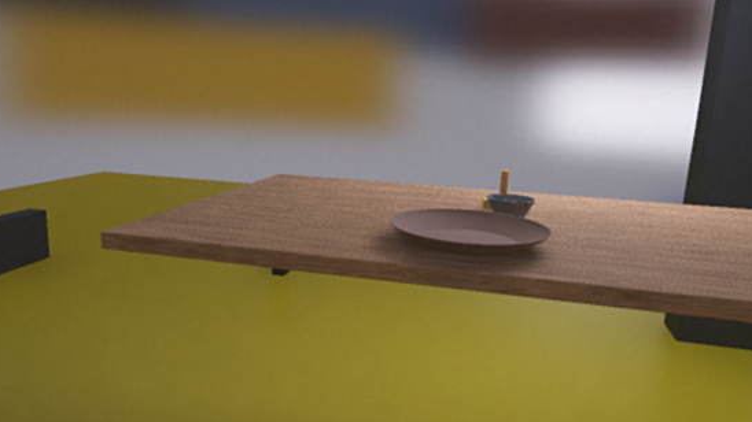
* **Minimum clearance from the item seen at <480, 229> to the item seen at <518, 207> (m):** 0.032
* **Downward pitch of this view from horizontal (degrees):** 11
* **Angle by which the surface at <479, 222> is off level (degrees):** 29
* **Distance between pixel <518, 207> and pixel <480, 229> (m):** 0.101
